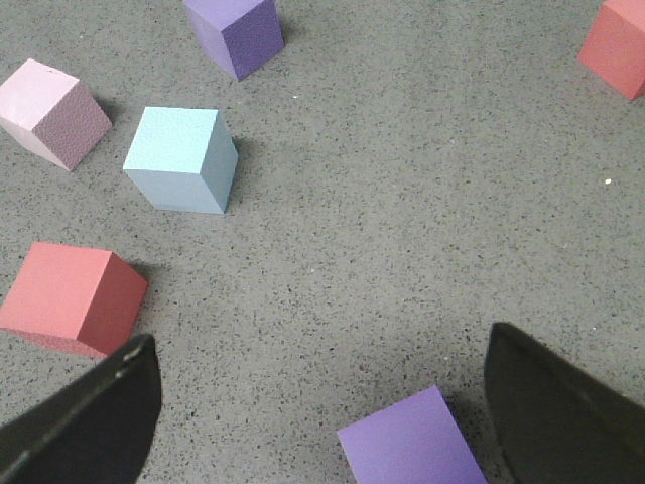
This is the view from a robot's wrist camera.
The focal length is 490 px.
Q: I'd like the distance from the camera to pixel column 415, row 204. Measure in cm. Round it. Spell it out.
A: forty centimetres
Q: Work out how far pixel column 269, row 455 is from the camera's viewpoint. Measure in cm. Round it. Spell it out.
A: thirty-two centimetres
Q: Depth of pixel column 389, row 297 from the viewer? Measure in cm. Round it. Spell it out.
A: thirty-six centimetres
Q: So how far away from us is pixel column 36, row 250 in this picture? Measure in cm. Round it. Spell it out.
A: thirty-four centimetres
Q: Please determine how far apart pixel column 36, row 250 and pixel column 406, row 415 are. Measure in cm. Round it. Spell it out.
A: twenty-seven centimetres
Q: Is the camera closer to pixel column 406, row 415 than to pixel column 557, row 54?
A: yes
Q: how far away is pixel column 418, row 83 from the camera in this shot
Measure in cm. Round it. Spell it out.
A: forty-five centimetres
